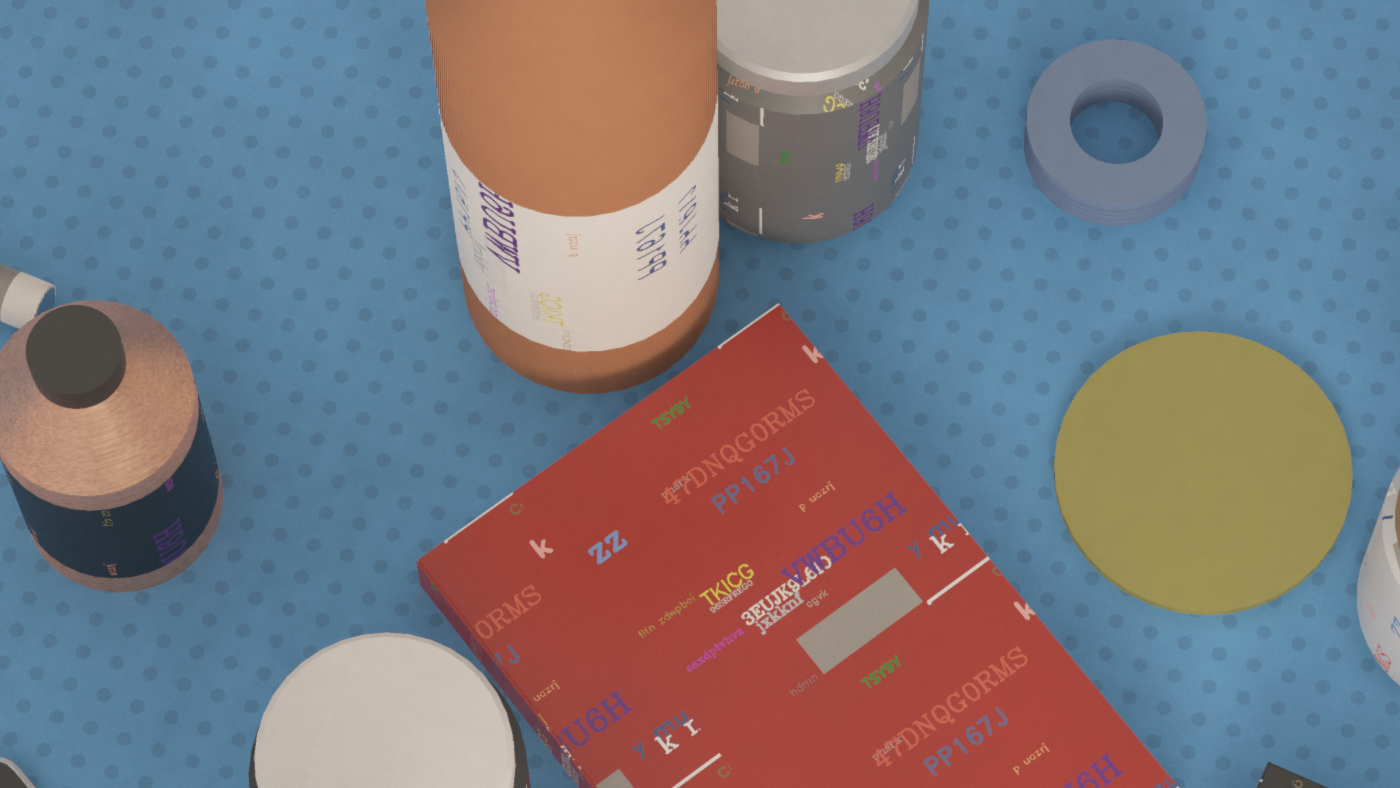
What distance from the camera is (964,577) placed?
65.52 inches

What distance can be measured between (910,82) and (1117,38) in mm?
134

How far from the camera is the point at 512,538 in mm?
1670

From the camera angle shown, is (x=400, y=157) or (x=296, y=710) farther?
(x=400, y=157)

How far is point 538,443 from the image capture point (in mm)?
1709

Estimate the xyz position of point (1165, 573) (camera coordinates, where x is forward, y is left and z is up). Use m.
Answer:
(1.687, -0.156, -0.060)

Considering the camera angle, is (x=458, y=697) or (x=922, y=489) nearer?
(x=458, y=697)

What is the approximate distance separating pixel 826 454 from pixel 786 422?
0.69 inches

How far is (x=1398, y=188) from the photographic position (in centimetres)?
174.0

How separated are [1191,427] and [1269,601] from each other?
0.066 meters

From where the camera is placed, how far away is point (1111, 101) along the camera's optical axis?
1.752 m

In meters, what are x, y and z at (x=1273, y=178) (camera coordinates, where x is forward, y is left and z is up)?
(1.742, -0.198, 0.074)

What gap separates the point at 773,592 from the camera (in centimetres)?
166.3

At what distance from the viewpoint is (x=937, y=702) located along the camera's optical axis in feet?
5.410

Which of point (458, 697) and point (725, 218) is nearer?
point (458, 697)

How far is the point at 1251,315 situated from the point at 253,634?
35.6 centimetres

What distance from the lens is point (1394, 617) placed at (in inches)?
64.16

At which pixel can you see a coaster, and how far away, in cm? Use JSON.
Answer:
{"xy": [1202, 473], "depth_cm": 169.9}
